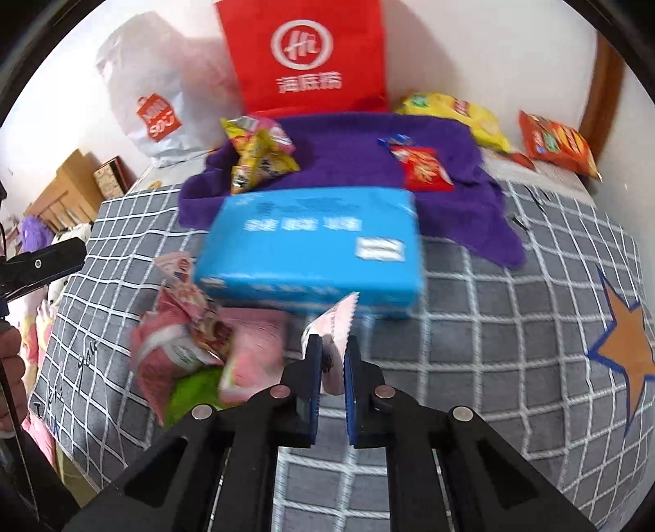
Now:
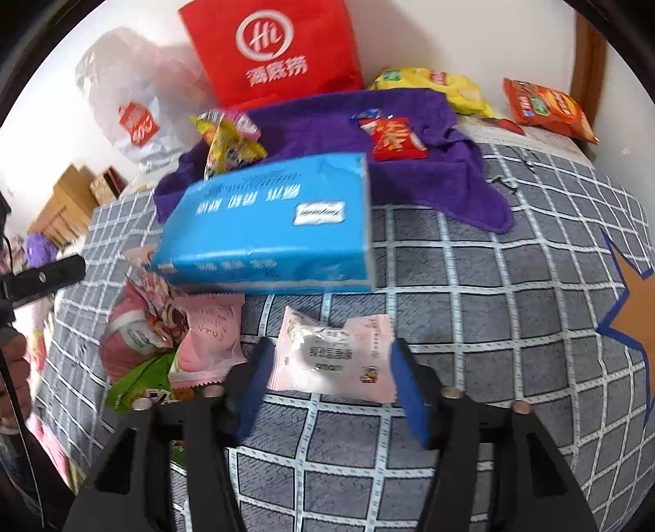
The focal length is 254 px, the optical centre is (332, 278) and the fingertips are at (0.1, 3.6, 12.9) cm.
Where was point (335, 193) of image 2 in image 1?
[393, 231]
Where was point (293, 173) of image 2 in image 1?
[350, 204]
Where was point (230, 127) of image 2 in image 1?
[265, 137]
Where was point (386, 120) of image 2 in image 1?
[417, 151]
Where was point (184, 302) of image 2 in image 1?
[228, 317]
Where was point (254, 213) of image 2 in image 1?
[314, 240]
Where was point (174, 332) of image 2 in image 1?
[214, 346]
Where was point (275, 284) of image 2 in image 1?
[321, 305]
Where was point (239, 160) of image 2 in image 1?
[272, 171]
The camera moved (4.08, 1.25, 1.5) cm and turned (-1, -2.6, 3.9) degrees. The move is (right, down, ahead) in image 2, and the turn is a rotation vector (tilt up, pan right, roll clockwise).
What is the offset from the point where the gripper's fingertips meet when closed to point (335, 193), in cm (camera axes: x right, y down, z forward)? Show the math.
In image 1: (393, 231)
Lens distortion: small
With the camera's turn undone = (393, 231) rotated by (1, 2.6, -3.9) degrees = (402, 221)
Parallax in x = 402 - 335 = 67 px
Pixels from centre = 402 - 332 = 70 px
Depth = (focal length * move right - pixels from centre * move ahead) / parallax = (254 * 4.08 - 70 * 1.5) / 67 = (1036.32 - 105) / 67 = 931.32 / 67 = 13.9 cm
Right of the camera: about 0.2 cm
Down from the camera: about -4.9 cm
Offset = (right, down, depth) - fingertips = (0.2, -4.9, 13.9) - (0.1, 3.6, 12.9) = (0.1, -8.5, 1.0) cm
Is that point where the fingertips would close? no
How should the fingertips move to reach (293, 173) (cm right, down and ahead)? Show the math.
In image 1: (350, 204)
Lens distortion: small
With the camera's turn undone = (350, 204) rotated by (1, 2.6, -3.9) degrees = (356, 197)
Parallax in x = 356 - 293 = 63 px
Pixels from centre = 356 - 332 = 24 px
Depth = (focal length * move right - pixels from centre * move ahead) / parallax = (254 * 4.08 - 24 * 1.5) / 63 = (1036.32 - 36) / 63 = 1000.32 / 63 = 15.9 cm
Right of the camera: about -2.6 cm
Down from the camera: about -7.1 cm
Offset = (right, down, depth) - fingertips = (-2.6, -7.1, 15.9) - (0.1, 3.6, 12.9) = (-2.7, -10.7, 3.0) cm
Is that point where the fingertips would close? no
